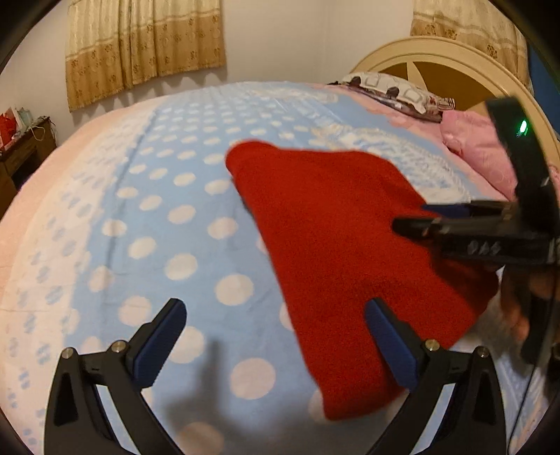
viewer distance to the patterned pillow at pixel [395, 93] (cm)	71.2
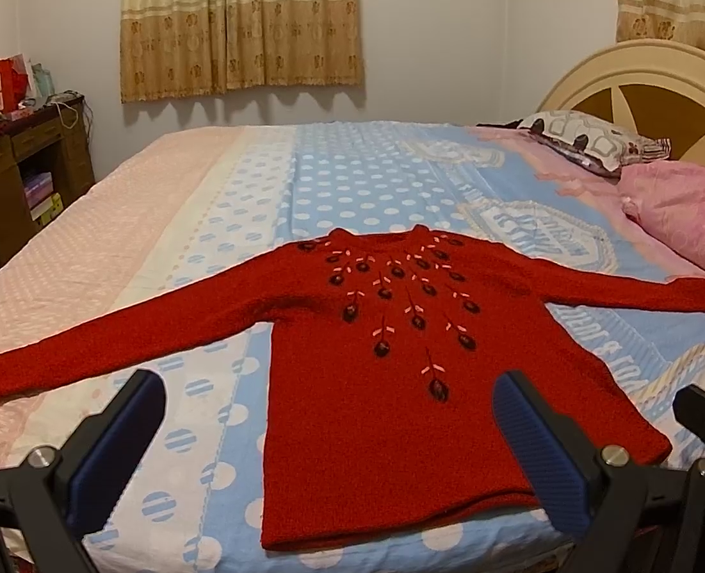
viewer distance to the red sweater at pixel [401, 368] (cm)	39.6
